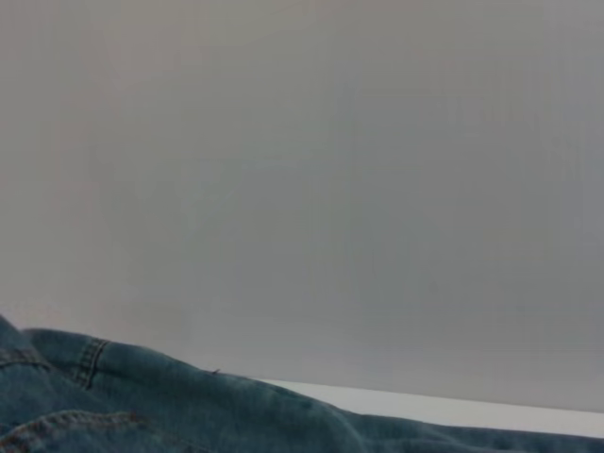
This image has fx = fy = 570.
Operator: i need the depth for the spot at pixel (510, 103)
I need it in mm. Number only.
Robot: 327
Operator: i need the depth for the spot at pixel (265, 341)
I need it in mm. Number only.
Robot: 438
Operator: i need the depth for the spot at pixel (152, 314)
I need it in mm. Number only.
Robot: 465
